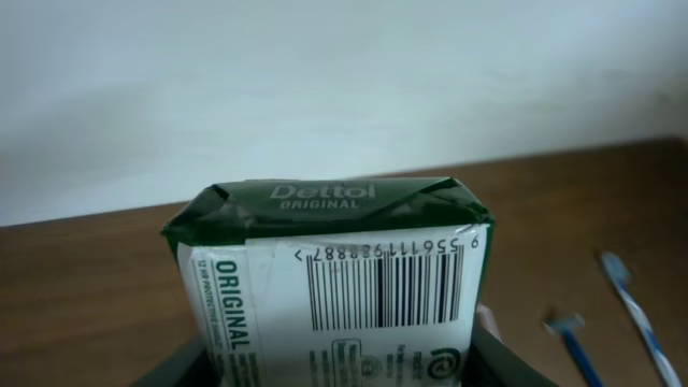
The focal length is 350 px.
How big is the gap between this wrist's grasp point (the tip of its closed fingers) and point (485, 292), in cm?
45.0

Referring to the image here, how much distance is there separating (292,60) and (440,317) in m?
0.304

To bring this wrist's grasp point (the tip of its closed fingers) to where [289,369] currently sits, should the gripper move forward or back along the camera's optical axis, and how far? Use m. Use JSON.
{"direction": "back", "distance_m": 0.027}

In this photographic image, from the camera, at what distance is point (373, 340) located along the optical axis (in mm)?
65

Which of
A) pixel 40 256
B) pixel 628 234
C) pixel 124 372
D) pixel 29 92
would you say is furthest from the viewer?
pixel 628 234

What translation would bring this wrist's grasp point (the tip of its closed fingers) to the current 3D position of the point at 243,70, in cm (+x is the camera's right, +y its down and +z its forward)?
(-9.2, -14.7, 22.4)

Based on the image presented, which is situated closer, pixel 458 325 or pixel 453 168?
pixel 458 325

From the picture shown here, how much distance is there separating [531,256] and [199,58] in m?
0.511

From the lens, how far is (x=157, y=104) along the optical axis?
0.331m

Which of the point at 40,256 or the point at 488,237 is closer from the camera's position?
the point at 488,237

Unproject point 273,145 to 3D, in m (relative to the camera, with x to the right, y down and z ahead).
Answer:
(-0.089, -0.060, 0.431)

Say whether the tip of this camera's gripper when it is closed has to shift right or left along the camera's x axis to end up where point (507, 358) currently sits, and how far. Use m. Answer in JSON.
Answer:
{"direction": "right", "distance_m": 0.030}

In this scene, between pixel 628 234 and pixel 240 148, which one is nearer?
pixel 240 148

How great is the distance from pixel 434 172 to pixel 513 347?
278mm

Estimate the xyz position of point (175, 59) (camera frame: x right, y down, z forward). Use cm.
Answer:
(-14.3, -11.4, 29.2)

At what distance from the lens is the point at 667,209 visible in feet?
2.005

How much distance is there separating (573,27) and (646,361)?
0.452 metres

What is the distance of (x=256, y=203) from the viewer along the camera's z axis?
6.9 cm

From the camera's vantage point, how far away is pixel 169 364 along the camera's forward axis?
0.061 m

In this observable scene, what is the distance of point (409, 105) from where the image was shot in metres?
0.421

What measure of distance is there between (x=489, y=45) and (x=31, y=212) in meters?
0.578

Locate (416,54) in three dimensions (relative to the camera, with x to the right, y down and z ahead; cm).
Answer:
(7.2, -14.1, 35.1)

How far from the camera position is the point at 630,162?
653 mm

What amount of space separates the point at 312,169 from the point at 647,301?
537 millimetres

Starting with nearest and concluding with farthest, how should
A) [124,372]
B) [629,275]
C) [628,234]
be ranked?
1. [124,372]
2. [629,275]
3. [628,234]

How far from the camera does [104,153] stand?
37.3 cm

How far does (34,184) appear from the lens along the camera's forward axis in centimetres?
39.0
